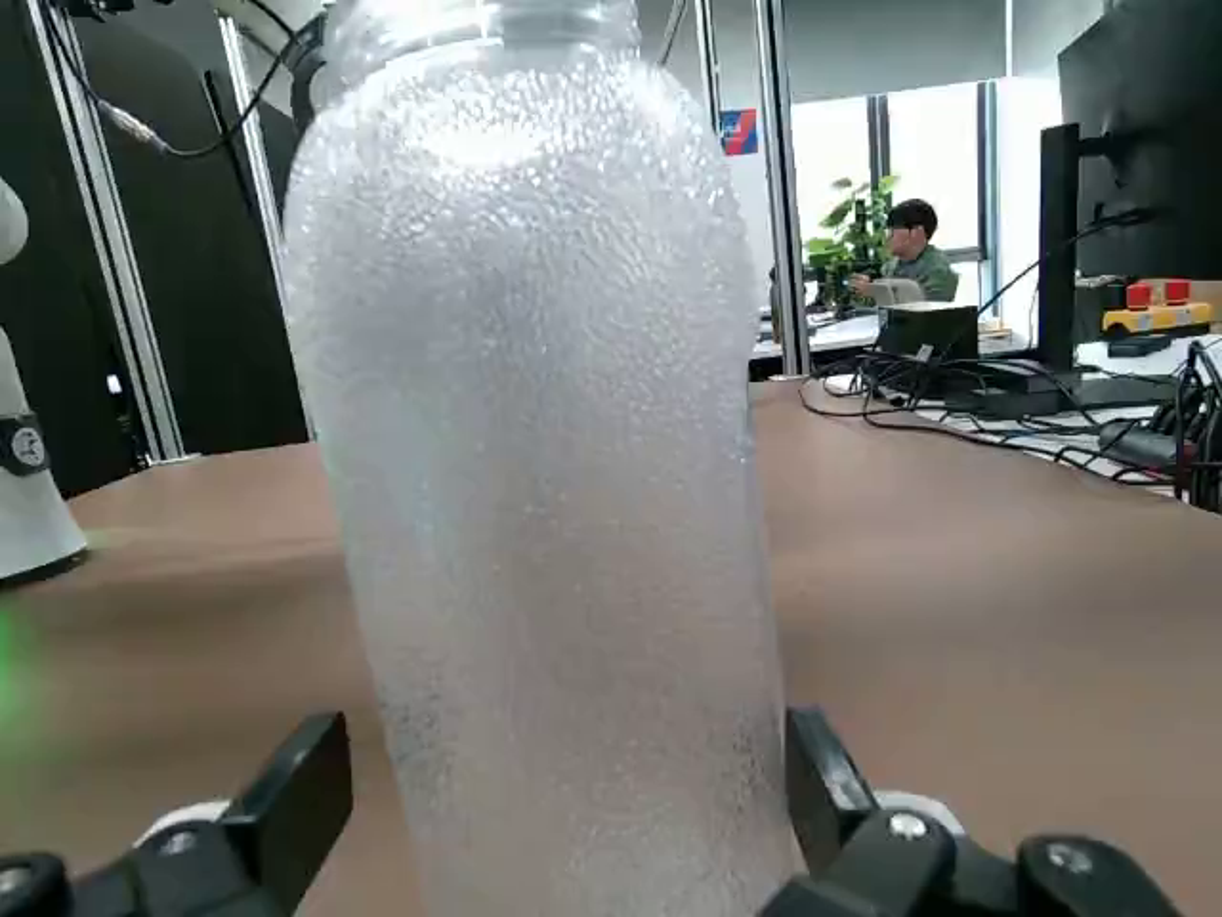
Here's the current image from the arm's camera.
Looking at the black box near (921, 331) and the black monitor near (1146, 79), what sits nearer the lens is the black monitor.
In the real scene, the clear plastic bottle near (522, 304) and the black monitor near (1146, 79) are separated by 37.5 inches, point to point.
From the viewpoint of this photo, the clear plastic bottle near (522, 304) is 4.5 inches away.
